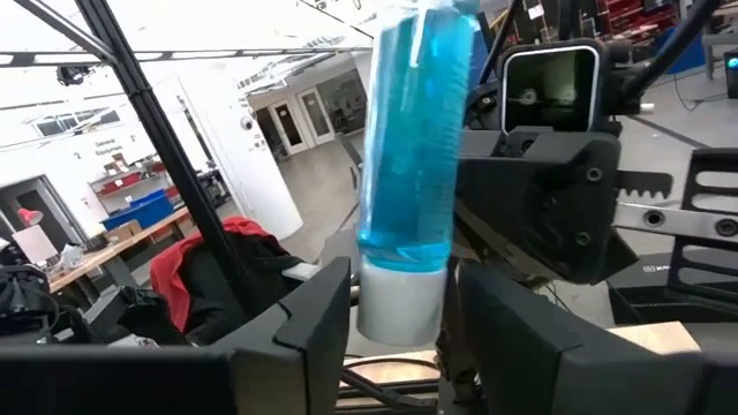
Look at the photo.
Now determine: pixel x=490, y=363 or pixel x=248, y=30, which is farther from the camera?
pixel x=248, y=30
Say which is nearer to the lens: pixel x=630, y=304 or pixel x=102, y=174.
pixel x=630, y=304
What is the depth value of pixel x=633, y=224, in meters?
0.15
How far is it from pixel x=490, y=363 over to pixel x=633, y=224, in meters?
0.11
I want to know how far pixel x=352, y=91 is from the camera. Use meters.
6.11
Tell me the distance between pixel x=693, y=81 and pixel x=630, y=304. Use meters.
4.76
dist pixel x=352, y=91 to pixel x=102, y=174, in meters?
3.76
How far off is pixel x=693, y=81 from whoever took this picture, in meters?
4.82
